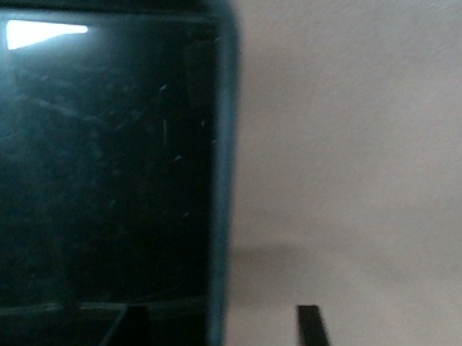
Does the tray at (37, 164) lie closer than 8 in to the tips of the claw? yes
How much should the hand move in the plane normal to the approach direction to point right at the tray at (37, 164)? left: 2.8 in / up: 2.1 in
